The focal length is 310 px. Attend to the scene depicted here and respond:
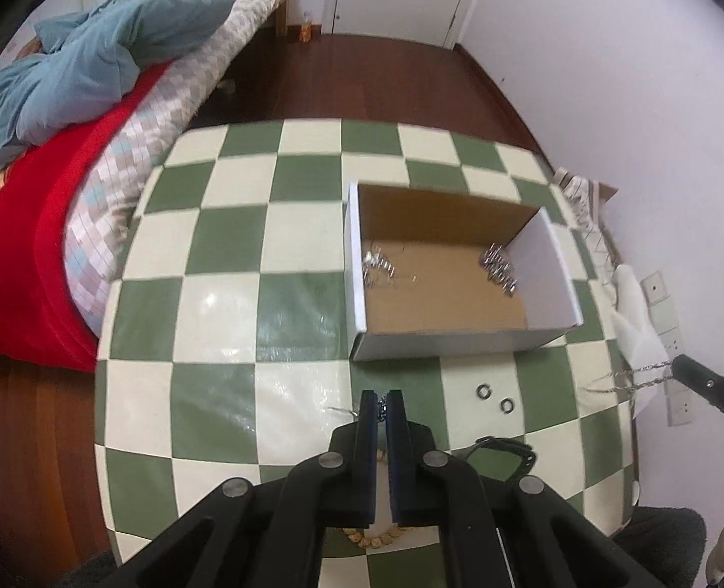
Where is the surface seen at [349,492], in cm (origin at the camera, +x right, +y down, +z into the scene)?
(-0.4, 5.2, 6.9)

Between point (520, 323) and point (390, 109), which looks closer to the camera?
point (520, 323)

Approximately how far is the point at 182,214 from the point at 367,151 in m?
0.23

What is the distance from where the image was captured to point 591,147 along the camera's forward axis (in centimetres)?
80.7

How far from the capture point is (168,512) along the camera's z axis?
0.17 m

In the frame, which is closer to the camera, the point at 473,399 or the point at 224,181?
the point at 473,399

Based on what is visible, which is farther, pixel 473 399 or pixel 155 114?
pixel 155 114

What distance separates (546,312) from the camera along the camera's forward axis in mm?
248

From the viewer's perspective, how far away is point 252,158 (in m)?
0.33

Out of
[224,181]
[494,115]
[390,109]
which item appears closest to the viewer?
[224,181]

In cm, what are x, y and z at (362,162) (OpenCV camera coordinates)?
(-0.1, -15.6, 34.3)

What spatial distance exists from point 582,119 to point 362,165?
1.09 m

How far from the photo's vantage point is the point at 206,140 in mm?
340

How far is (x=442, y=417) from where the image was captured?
234 mm

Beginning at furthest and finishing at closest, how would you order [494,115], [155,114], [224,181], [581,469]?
[494,115], [155,114], [224,181], [581,469]

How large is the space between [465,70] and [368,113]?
105.0cm

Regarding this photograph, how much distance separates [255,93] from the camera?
113.9cm

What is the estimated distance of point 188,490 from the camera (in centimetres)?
18.1

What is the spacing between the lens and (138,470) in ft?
0.58

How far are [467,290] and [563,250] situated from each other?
17.4 cm

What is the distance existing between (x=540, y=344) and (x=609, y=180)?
0.95m

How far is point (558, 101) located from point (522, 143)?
0.31 meters

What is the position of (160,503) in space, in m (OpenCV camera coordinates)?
(-0.172, 0.167, 0.170)
